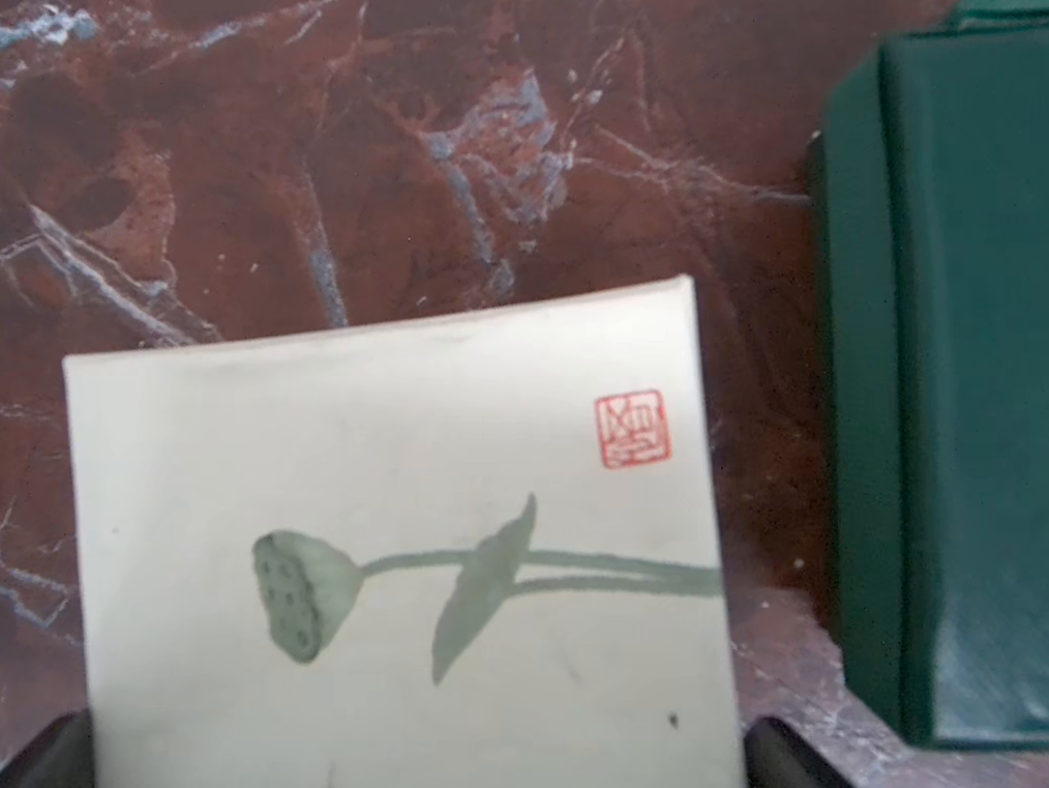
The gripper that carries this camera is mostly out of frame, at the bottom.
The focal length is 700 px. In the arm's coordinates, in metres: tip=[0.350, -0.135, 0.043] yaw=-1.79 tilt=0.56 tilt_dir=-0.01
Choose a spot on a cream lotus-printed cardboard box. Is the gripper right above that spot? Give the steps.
Cream lotus-printed cardboard box: at (423, 770)
Going straight down, the gripper lands at: (429, 760)
Offset right in the picture ≈ 0.000 m
Offset up in the picture ≈ 0.001 m
Picture right, in the arm's axes = (cos(yaw), sin(yaw)) = (cos(-1.79), sin(-1.79)) = (-0.217, -0.976)
Picture up, in the arm's axes = (-sin(yaw), cos(yaw)) = (0.976, -0.217)
Move = offset right * picture right + offset up * picture up = 0.000 * (-0.217, -0.976) + 0.001 * (0.976, -0.217) = (0.001, 0.000) m
New position = tip + move = (0.350, -0.135) + (0.001, 0.000) = (0.351, -0.135) m
Distance to move = sqrt(0.001^2 + 0.000^2) = 0.001 m
Lined up (within 0.02 m)? 0.001 < 0.02, so yes
